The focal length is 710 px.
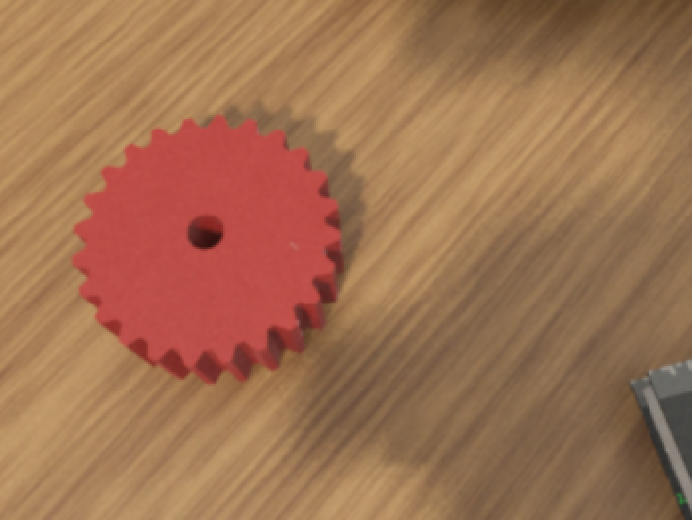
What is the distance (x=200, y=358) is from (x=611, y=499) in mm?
80

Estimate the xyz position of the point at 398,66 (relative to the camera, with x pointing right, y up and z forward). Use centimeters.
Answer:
(1.2, 4.5, 16.7)

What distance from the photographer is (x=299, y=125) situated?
0.162m

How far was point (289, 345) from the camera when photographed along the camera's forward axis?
0.139 metres

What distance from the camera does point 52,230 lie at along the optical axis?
0.155m

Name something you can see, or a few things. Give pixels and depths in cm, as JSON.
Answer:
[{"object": "gear", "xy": [224, 279], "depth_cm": 13.1}]

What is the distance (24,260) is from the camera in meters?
0.153

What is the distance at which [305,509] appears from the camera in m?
0.134

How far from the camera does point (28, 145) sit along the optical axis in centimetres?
16.3

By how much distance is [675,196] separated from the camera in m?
0.153

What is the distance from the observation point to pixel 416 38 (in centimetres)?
17.0

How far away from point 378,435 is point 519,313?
0.124 feet

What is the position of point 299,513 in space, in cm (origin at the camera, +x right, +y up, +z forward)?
(-0.9, -4.7, 13.3)
